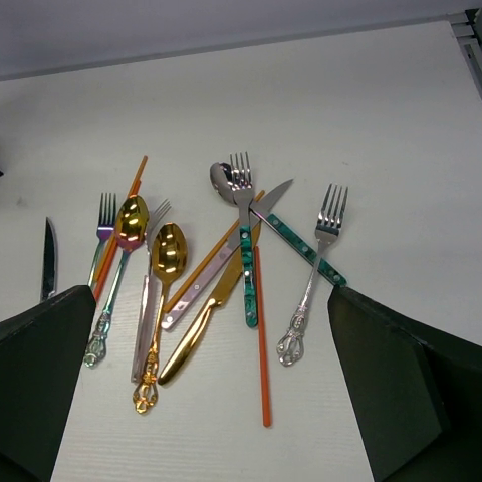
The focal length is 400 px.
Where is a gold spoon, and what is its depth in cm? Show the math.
Location: (169, 246)
Edge pixels: (149, 408), (173, 223)
Size in pixels = √((173 − 149)² + (408 − 223)²) = 187 px
Actual size ≈ 19.6 cm
Distance = focal length × actual size / size in pixels = 400 × 19.6 / 187 = 41.9 cm
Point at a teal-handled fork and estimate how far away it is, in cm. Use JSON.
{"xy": [248, 272], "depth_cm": 42.7}
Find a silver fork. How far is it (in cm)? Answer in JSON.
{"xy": [324, 238], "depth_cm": 43.2}
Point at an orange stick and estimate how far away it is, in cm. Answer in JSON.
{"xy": [262, 342], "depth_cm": 39.7}
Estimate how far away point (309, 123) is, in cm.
51.7
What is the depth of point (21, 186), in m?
0.556
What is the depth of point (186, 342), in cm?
40.9
